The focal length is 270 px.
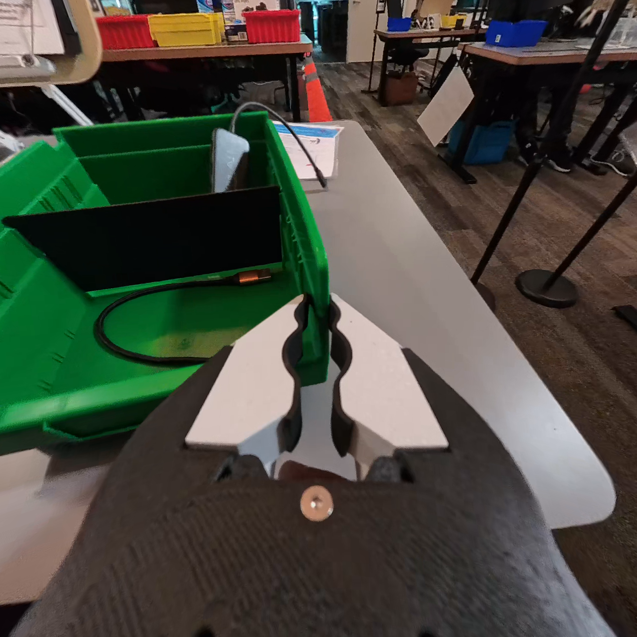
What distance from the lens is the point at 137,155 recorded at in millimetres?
279

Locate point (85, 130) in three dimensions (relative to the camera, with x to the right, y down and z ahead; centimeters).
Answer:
(-22.3, -18.0, 25.6)

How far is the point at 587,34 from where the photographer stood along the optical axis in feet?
5.862

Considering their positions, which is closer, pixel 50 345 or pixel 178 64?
pixel 50 345

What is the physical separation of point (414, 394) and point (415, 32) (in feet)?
14.665

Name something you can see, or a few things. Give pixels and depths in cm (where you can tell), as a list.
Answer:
- black divider (155, 241): 22.4 cm
- grey hub (229, 162): 27.1 cm
- black USB cable (112, 347)
- orange plug (251, 276): 24.9 cm

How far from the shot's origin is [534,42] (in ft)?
5.360

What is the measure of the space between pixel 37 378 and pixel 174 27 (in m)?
1.855

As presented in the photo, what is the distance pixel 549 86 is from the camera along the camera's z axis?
1539 mm

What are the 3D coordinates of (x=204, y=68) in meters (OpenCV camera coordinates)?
(-0.601, -1.316, 1.408)

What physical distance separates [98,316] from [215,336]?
106mm

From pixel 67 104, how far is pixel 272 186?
44.9 cm

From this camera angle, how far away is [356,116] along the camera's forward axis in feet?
10.733

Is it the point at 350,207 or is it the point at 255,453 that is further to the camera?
the point at 350,207

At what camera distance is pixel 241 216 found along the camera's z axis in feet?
0.736

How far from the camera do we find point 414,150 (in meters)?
2.492

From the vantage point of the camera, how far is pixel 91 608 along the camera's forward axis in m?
0.038

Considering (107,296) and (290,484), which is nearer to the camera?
(290,484)
